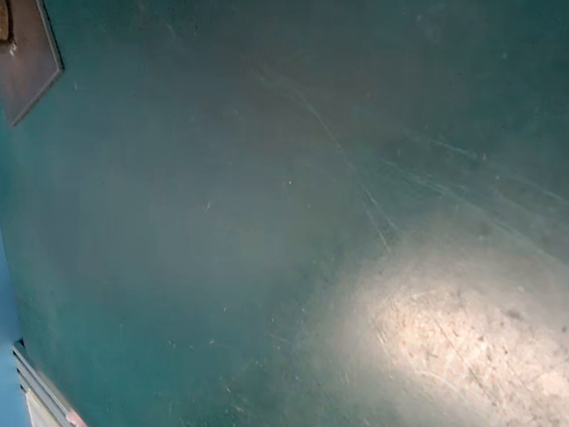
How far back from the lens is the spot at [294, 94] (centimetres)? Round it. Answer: Estimated at 21 cm.
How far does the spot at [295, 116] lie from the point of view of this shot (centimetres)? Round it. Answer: About 22 cm.
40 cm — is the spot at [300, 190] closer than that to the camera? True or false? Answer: true
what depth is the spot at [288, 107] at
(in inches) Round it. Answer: Estimated at 8 in.
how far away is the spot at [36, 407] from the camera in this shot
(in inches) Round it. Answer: 26 in from the camera.
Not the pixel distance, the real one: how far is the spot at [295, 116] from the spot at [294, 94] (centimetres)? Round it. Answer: 1 cm or so.
